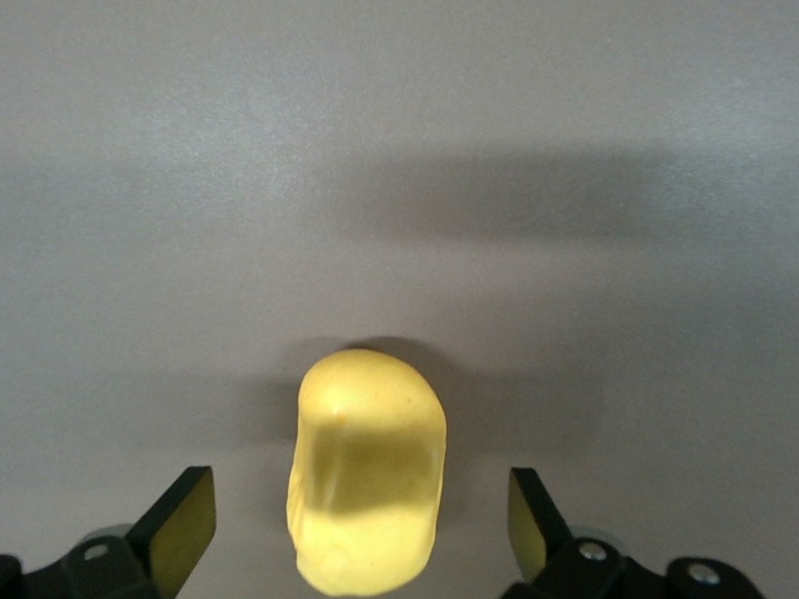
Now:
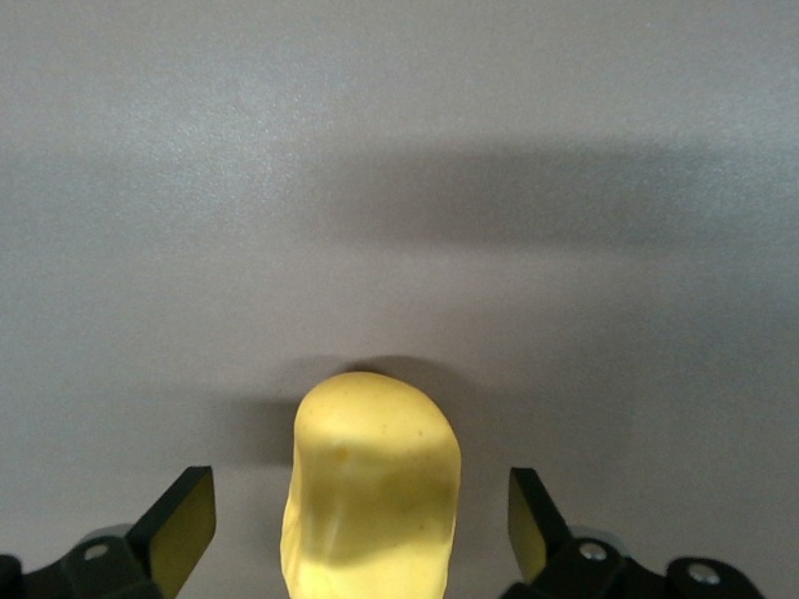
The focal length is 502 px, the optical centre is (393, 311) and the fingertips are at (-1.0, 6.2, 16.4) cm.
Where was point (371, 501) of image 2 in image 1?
[366, 460]
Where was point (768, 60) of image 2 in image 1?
[715, 71]
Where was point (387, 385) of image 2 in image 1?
[380, 359]
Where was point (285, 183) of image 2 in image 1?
[290, 183]
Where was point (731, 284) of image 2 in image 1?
[689, 270]
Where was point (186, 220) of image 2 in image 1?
[201, 215]
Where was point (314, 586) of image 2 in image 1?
[316, 535]
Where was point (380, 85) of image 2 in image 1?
[372, 95]
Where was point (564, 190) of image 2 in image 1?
[538, 187]
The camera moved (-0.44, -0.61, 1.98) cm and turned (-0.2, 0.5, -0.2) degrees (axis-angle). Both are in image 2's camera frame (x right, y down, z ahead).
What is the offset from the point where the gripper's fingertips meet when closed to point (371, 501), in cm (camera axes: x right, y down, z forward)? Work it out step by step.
Match in image 1: (366, 460)
Lens distortion: small
Corrected for the turn = (366, 460) rotated by (0.2, -0.5, 0.2) degrees = (361, 458)
Parallax in y = 458 - 501 = -43 px
Pixels from centre = 458 - 311 = 147 px
Depth = (focal length · move down - pixels from centre · move ahead) / parallax = (502 · (-0.61) - 147 · 1.98) / (-43) = (-306.22 - 291.06) / (-43) = -597.28 / (-43) = 13.9 cm
Right of the camera = (x - centre x) · depth / focal length = (371 - 393) · 13.9 / 502 = -0.6 cm
Down from the camera = (y - centre y) · depth / focal length = (501 - 311) · 13.9 / 502 = 5.3 cm
Offset = (right, down, depth) - fingertips = (-0.6, 5.3, 13.9) - (-1.0, 6.2, 16.4) = (0.4, -0.9, -2.5) cm
Between the fingers? maybe
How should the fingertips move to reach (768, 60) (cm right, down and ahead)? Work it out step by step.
Match in image 1: (715, 71)
Lens distortion: small
Corrected for the turn = (715, 71) rotated by (0.2, -0.5, 0.2) degrees = (710, 71)
Parallax in x = 710 - 768 = -58 px
Pixels from centre = 710 - 393 = 317 px
Depth = (focal length · move right - pixels from centre · move ahead) / parallax = (502 · (-0.44) - 317 · 1.98) / (-58) = (-220.88 - 627.66) / (-58) = -848.54 / (-58) = 14.6 cm
Right of the camera = (x - centre x) · depth / focal length = (768 - 393) · 14.6 / 502 = 10.9 cm
Down from the camera = (y - centre y) · depth / focal length = (60 - 311) · 14.6 / 502 = -7.3 cm
Offset = (right, down, depth) - fingertips = (10.9, -7.3, 14.6) - (-1.0, 6.2, 16.4) = (11.9, -13.5, -1.8) cm
Between the fingers? no
